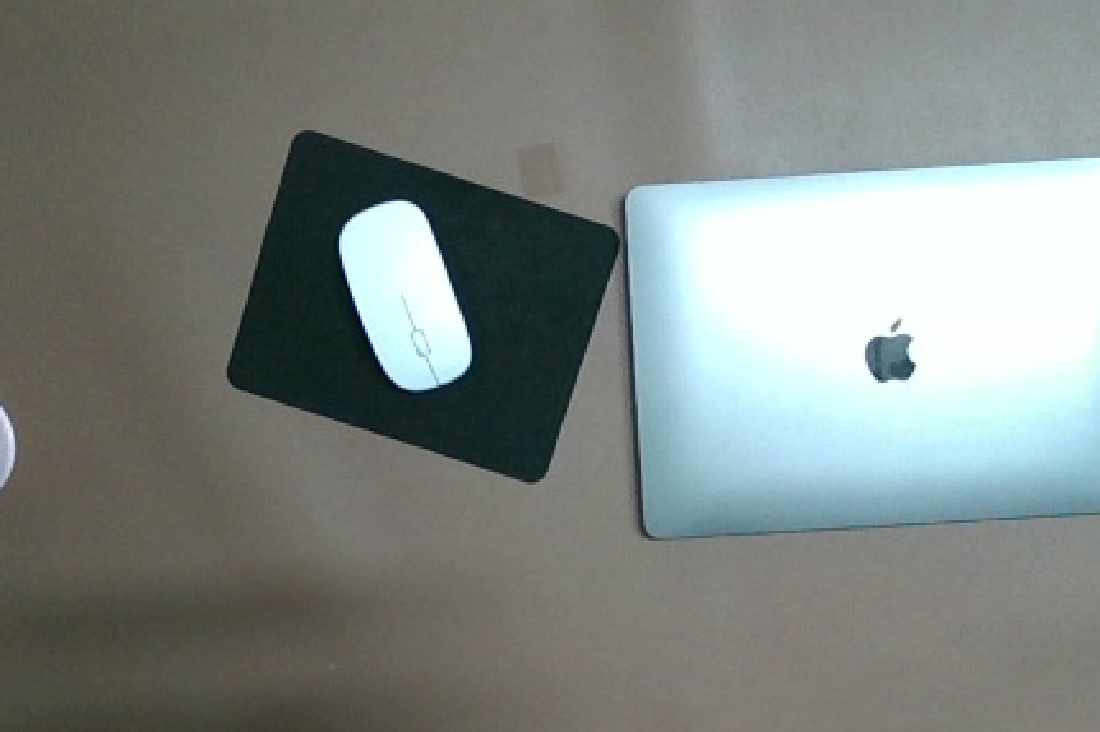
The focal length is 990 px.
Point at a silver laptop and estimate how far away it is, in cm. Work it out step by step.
Location: (874, 350)
Endpoints: (880, 172), (901, 521)
Size in the image = sqrt((901 - 880)^2 + (521 - 172)^2) = 350 px
Real size ≈ 20.7 cm
Depth = focal length * real size / size in the image = 990 * 20.7 / 350 = 58.6 cm
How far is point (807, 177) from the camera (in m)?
0.578
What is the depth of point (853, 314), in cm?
58.6
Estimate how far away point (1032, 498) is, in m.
0.596
